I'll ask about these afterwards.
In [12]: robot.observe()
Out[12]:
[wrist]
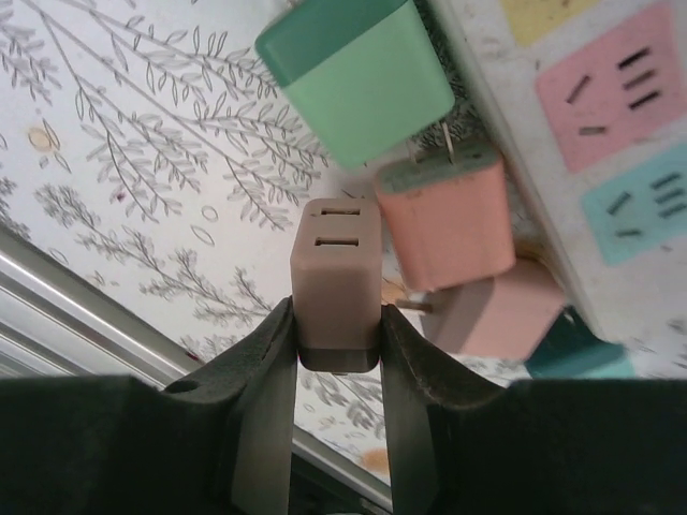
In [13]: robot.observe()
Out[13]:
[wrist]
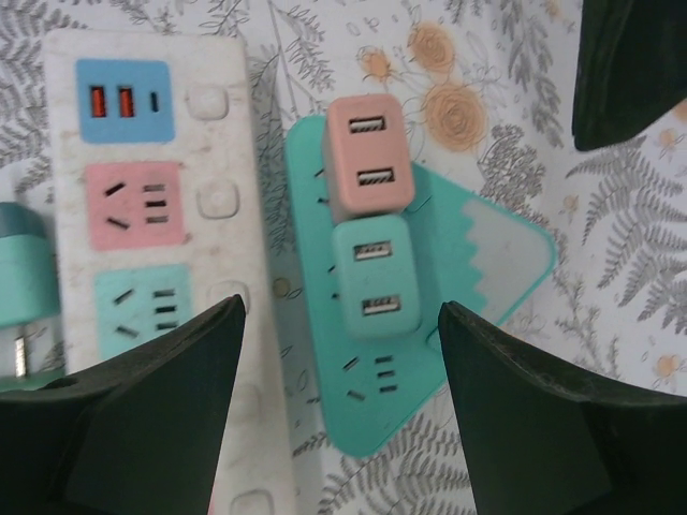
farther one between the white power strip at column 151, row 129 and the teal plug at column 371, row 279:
white power strip
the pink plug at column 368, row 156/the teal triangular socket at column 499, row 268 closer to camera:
pink plug
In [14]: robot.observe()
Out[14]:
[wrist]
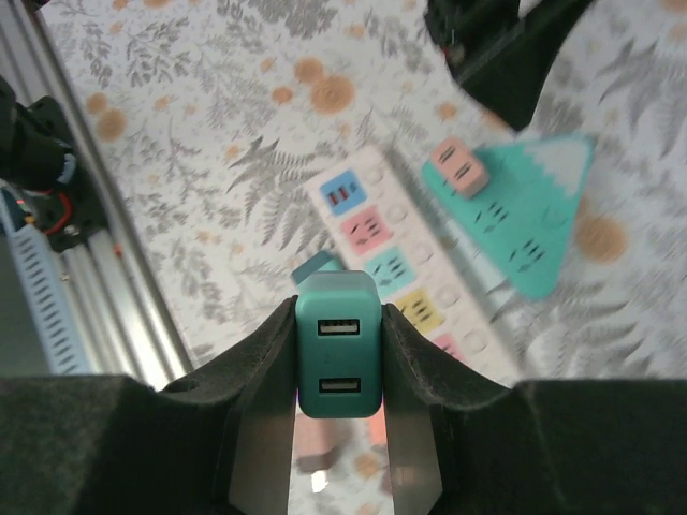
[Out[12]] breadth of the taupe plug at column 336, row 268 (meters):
0.026
